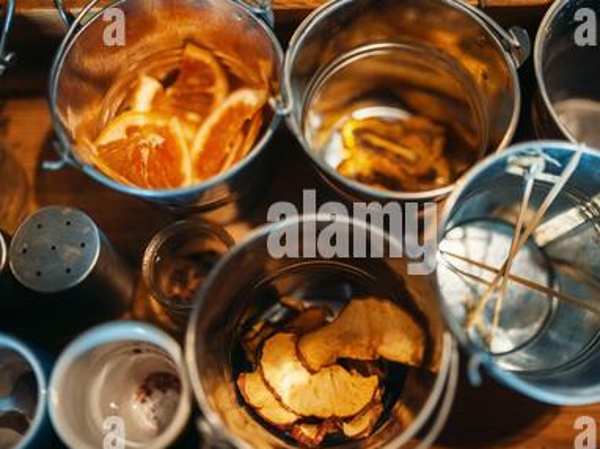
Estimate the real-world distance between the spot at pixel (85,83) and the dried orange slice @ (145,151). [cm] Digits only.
4.8
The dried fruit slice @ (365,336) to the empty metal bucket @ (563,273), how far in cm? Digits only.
12.2
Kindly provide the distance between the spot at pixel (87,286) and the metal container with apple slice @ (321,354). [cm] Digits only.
12.3
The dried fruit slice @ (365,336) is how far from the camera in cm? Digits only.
53.4
